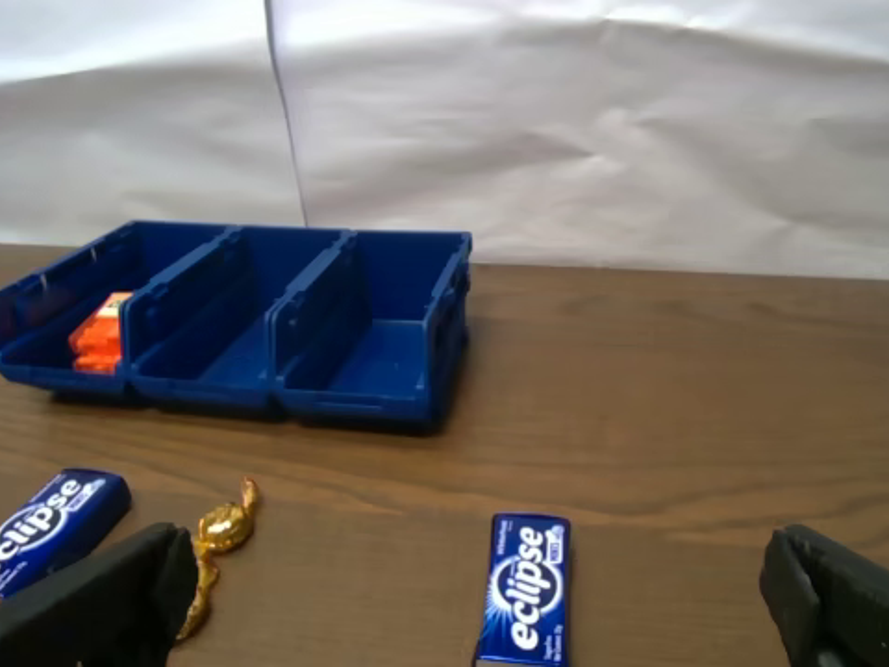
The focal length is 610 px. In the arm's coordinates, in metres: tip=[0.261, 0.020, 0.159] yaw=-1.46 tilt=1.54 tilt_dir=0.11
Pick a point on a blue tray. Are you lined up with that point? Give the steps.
Blue tray: at (302, 321)
Spot straight below the gripper: below the image
Gap right in the image ≈ -0.128 m
Gap up in the image ≈ 0.275 m
Image right, in the arm's axes = (cos(yaw), sin(yaw)) = (cos(-1.46), sin(-1.46)) = (0.111, -0.994)
Image up, in the arm's axes = (-sin(yaw), cos(yaw)) = (0.994, 0.111)
Move = gap right × image right + gap up × image up = -0.128 × (0.111, -0.994) + 0.275 × (0.994, 0.111) = (0.259, 0.158) m
New position = tip + move = (0.261, 0.020) + (0.259, 0.158) = (0.520, 0.178) m
Distance to move = √(0.259² + 0.158²) = 0.303 m
Lined up (within 0.02 m)? 0.303 ≥ 0.02, so no
